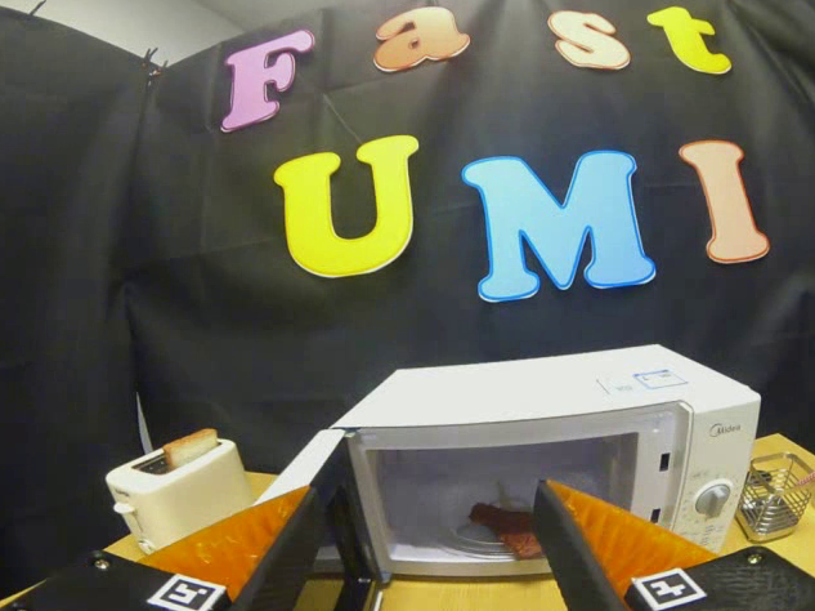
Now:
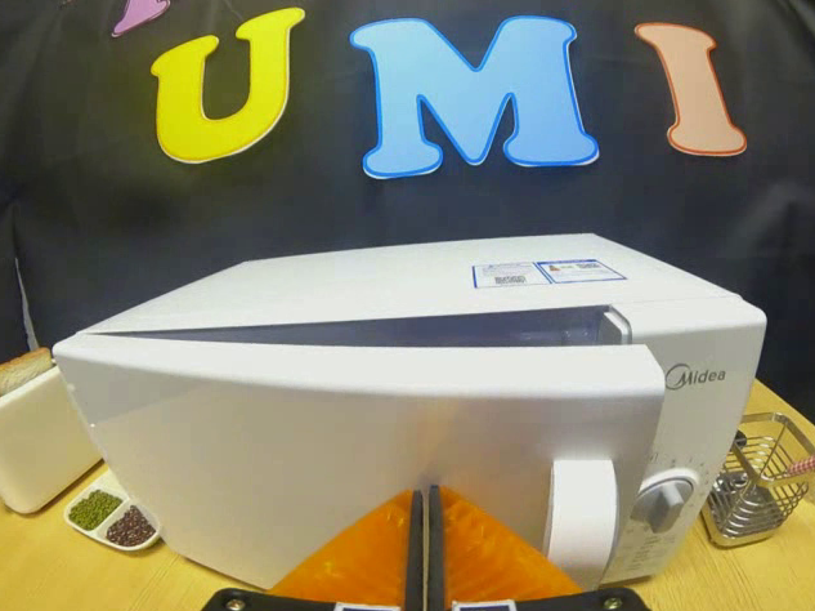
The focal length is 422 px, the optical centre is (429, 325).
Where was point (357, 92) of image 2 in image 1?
[469, 223]
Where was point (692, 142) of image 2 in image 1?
[725, 252]
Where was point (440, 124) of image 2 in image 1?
[537, 255]
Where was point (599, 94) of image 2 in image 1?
[653, 218]
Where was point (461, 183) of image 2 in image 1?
[553, 303]
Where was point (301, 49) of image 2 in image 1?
[418, 177]
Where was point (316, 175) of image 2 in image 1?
[435, 294]
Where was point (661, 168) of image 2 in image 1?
[701, 277]
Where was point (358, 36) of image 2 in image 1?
[468, 173]
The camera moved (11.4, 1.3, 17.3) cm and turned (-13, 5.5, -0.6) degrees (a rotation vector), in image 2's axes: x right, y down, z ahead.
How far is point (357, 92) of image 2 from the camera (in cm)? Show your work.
In image 1: (469, 223)
Lens distortion: too large to triangulate
Estimated depth: about 53.3 cm
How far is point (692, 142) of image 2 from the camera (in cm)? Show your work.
In image 1: (725, 252)
Lens distortion: too large to triangulate
Estimated depth: about 49.7 cm
